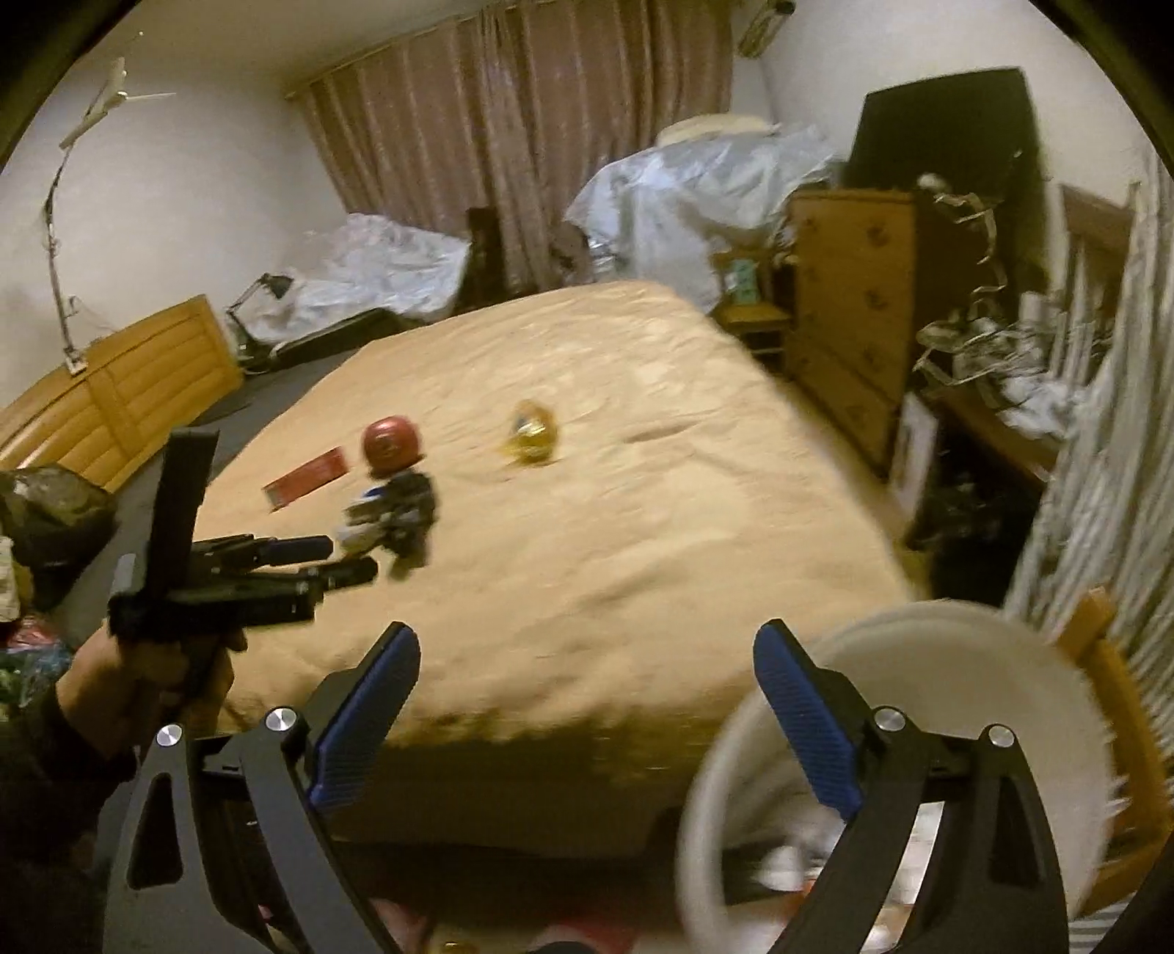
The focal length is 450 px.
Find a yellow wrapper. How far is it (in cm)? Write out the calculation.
Pixel: (533, 434)
Edge pixels: (511, 428), (557, 440)
Size in the image = sqrt((557 - 511)**2 + (440 - 428)**2) = 48 px
Physical size ~ 5.3 cm
Distance from the camera = focal length * physical size / size in the image = 450 * 5.3 / 48 = 49.7 cm
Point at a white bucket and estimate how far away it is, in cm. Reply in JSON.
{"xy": [918, 646], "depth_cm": 21.1}
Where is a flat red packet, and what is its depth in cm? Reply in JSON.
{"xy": [305, 478], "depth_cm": 53.5}
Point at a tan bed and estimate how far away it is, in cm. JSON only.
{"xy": [624, 514], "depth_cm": 37.8}
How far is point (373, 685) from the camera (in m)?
0.086
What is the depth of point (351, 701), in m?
0.077
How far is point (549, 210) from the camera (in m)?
2.219
